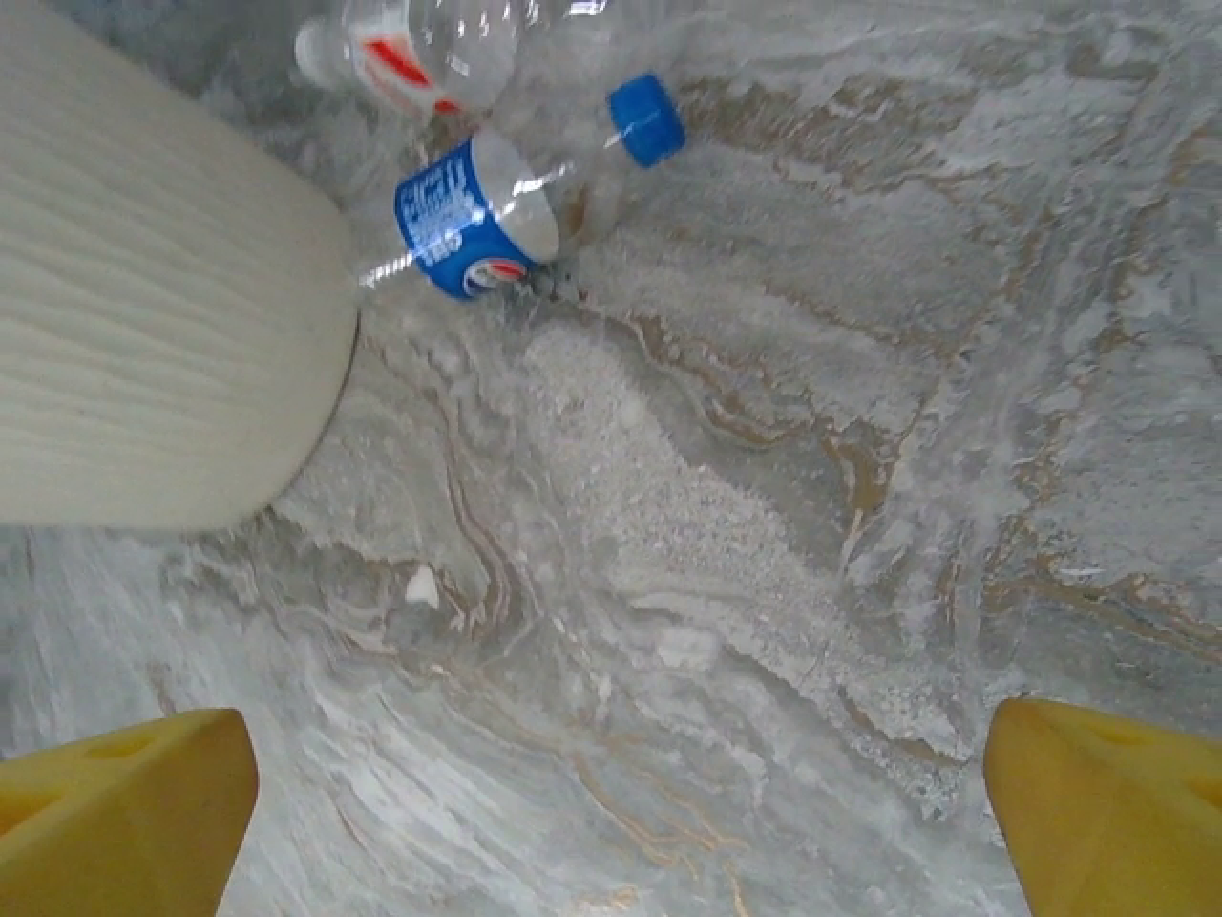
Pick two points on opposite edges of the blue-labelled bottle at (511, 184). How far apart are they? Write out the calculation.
True span ≈ 5.9 cm
Opposite edges: (481, 128), (553, 260)
Apparent span = √((553 − 481)² + (260 − 128)²) = 150 px
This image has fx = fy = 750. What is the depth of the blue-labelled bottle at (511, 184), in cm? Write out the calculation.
Distance = focal length × true span / apparent span = 750 × 5.9 / 150 = 29.5 cm
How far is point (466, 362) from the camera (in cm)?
34.9
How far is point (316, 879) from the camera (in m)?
0.34
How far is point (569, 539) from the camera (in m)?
0.30
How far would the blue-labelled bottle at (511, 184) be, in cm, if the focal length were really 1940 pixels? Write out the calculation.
Distance = focal length × true span / apparent span = 1940 × 5.9 / 150 = 76.3 cm
